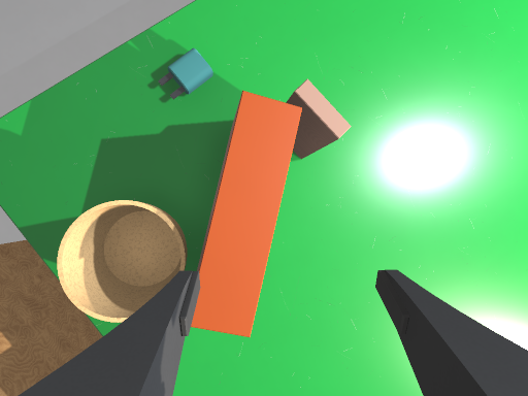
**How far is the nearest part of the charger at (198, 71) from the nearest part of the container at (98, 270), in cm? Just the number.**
13.7

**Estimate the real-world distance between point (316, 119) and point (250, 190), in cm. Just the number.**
9.9

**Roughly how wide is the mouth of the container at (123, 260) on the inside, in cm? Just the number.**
10.6

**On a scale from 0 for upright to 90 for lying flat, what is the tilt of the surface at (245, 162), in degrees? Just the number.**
90

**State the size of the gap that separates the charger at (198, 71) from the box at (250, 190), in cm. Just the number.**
6.4

